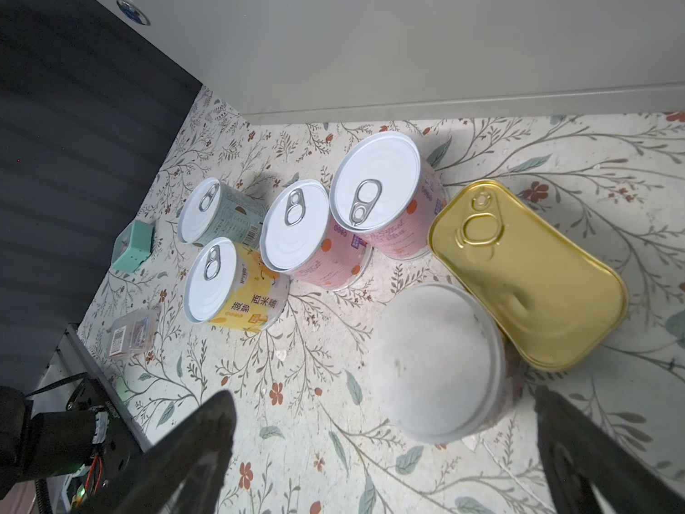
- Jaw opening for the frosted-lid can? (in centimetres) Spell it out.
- seven centimetres
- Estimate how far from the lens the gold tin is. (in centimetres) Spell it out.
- sixteen centimetres
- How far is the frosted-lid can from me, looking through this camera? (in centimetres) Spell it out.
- fourteen centimetres
